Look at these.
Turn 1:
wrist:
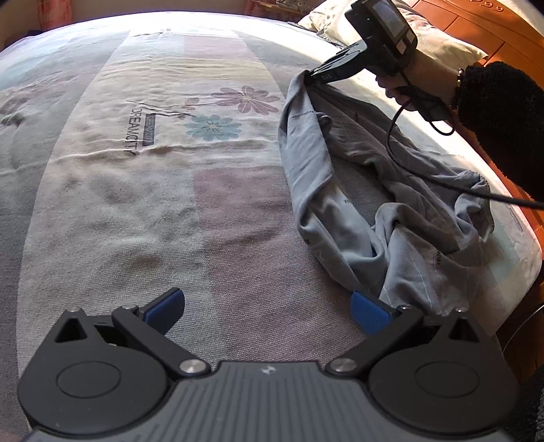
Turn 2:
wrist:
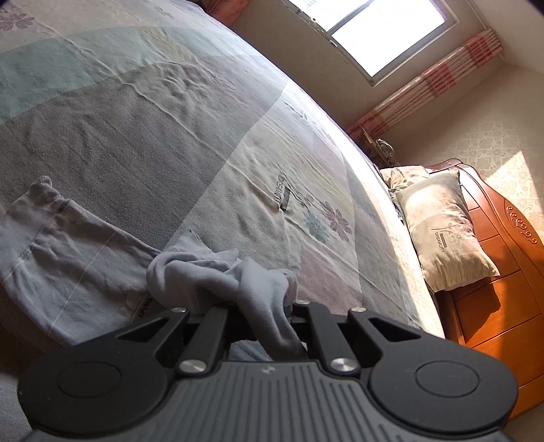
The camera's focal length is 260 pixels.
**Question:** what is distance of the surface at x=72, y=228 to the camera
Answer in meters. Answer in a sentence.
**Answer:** From the viewpoint of this photo, the surface at x=72, y=228 is 0.163 metres away.

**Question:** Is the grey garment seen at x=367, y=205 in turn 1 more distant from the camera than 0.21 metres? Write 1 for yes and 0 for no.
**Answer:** 1

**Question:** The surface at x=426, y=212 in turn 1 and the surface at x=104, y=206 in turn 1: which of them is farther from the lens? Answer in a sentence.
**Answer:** Given the surface at x=426, y=212 in turn 1 and the surface at x=104, y=206 in turn 1, the farther one from the lens is the surface at x=426, y=212 in turn 1.

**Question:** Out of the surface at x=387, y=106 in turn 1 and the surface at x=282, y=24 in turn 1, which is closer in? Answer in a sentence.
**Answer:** The surface at x=387, y=106 in turn 1 and the surface at x=282, y=24 in turn 1 differ in depth, and the closer of them is the surface at x=387, y=106 in turn 1.

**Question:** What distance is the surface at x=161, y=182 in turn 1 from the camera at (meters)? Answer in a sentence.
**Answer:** From the lens, the surface at x=161, y=182 in turn 1 is about 0.229 metres away.

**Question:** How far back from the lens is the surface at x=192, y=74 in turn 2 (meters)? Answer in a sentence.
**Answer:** The surface at x=192, y=74 in turn 2 is at a depth of 0.473 metres.

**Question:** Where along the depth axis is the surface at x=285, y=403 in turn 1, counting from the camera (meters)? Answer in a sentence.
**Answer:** Seen from the camera, the surface at x=285, y=403 in turn 1 lies at a depth of 0.044 metres.

